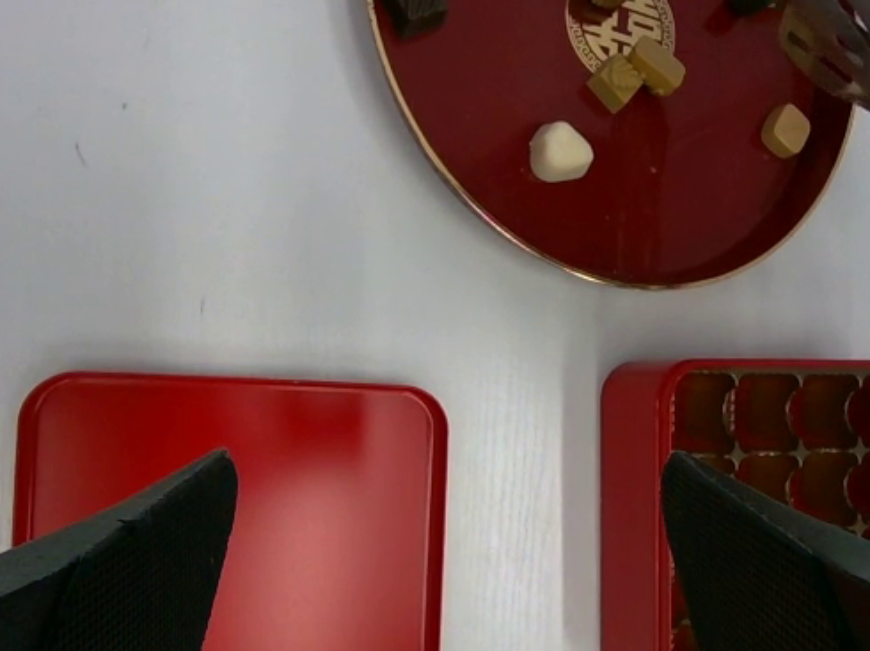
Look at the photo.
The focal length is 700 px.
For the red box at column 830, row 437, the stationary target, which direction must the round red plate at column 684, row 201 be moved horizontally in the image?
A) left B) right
B
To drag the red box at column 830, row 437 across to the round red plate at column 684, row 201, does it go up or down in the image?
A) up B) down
A
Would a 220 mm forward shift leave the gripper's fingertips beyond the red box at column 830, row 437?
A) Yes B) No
A
